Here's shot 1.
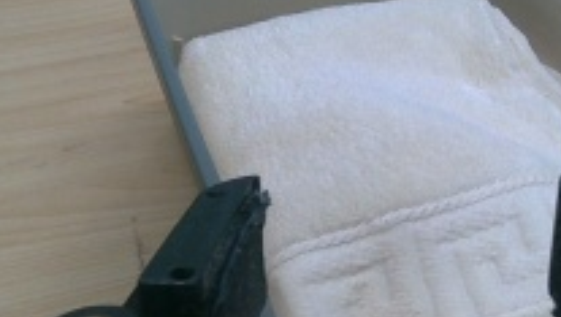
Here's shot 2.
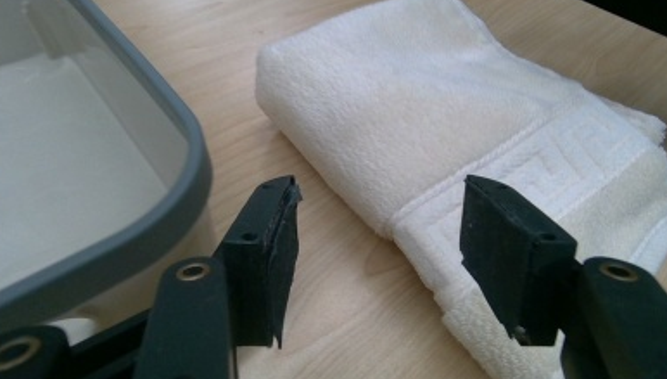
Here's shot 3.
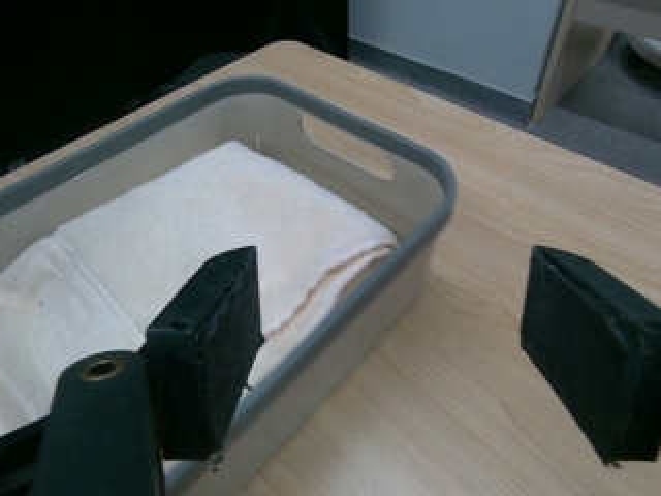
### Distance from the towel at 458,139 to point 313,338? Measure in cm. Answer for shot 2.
11.5 cm

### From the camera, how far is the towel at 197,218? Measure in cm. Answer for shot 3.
26.2 cm

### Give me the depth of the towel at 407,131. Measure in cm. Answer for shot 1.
21.1 cm

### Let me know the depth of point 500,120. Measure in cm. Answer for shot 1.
22.9 cm

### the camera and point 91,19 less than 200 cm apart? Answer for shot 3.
Yes

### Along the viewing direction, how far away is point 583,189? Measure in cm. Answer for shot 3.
34.5 cm

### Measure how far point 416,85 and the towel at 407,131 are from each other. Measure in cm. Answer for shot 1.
3.6 cm

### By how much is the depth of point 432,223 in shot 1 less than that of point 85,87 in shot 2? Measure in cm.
6.9 cm

